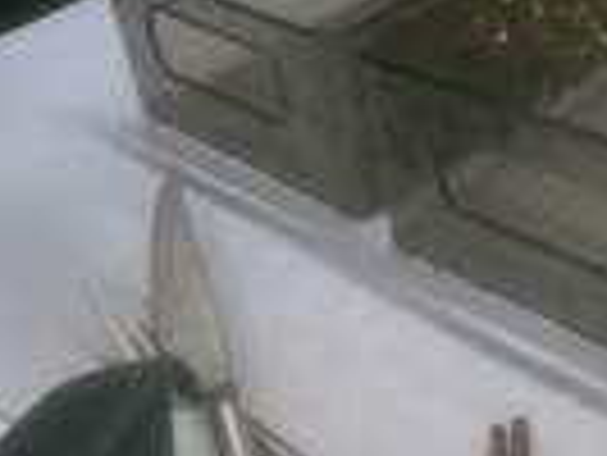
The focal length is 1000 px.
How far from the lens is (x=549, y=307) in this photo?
31.2 centimetres

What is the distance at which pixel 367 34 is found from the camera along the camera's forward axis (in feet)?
1.132

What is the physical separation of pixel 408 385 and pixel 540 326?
0.161 ft

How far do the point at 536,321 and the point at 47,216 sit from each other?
8.38 inches

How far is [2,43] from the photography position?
583mm

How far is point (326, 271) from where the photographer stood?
1.189 ft

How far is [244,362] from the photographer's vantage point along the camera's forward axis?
1.083 ft

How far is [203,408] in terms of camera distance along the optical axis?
0.314m

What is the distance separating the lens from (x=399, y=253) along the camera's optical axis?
0.364m

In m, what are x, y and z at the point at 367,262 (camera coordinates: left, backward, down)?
(-0.024, -0.363, 0.013)

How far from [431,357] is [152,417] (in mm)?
235

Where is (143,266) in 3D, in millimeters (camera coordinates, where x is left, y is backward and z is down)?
(59, -387, 16)

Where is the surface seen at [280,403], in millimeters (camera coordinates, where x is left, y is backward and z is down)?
(7, -311, 55)

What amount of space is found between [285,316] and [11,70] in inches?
10.88

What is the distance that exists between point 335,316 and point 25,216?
15.8 centimetres

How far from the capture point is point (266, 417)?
1.010ft

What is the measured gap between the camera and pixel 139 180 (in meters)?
0.440

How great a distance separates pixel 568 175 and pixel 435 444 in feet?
0.283
